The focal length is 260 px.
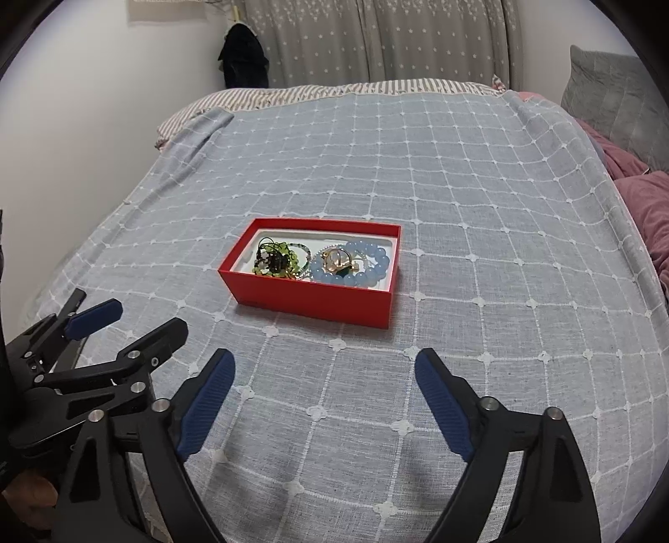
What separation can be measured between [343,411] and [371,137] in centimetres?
66.6

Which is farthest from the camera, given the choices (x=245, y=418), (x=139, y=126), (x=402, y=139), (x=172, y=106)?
(x=172, y=106)

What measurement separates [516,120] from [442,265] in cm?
60.1

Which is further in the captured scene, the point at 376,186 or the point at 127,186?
the point at 127,186

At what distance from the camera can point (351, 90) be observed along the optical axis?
71.3 centimetres

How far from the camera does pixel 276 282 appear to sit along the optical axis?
0.24 meters

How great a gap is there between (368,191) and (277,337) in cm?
31.0

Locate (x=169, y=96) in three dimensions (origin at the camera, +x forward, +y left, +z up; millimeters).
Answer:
(1339, 1243, 1468)

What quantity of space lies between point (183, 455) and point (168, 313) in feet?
1.00

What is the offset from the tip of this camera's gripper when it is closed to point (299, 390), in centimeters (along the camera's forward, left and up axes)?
(8.6, 2.6, -6.0)

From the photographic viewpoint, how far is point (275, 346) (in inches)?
9.86

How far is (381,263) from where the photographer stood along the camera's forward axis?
0.819 ft

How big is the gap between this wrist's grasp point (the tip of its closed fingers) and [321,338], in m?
0.12

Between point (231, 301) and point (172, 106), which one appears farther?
point (172, 106)

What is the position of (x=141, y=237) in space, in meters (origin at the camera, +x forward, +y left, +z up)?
(0.485, 0.435, 0.105)

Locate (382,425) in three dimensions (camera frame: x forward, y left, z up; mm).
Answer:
(181, -44, -115)

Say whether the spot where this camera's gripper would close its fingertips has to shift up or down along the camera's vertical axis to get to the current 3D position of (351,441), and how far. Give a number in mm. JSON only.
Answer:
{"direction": "down", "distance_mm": 90}

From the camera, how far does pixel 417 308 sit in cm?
25.5

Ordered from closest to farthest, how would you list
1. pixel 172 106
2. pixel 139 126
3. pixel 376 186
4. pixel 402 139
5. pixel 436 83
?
1. pixel 376 186
2. pixel 402 139
3. pixel 436 83
4. pixel 139 126
5. pixel 172 106

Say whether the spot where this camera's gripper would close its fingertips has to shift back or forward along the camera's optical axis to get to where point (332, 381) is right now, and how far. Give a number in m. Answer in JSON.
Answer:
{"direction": "forward", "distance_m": 0.088}

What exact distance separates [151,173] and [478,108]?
1.14 m

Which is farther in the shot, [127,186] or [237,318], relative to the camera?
[127,186]

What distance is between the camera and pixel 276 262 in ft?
0.88

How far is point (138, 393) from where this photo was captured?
0.07 meters

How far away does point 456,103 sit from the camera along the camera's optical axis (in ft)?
1.84

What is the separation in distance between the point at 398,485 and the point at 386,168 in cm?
55.0

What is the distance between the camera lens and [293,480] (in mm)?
156
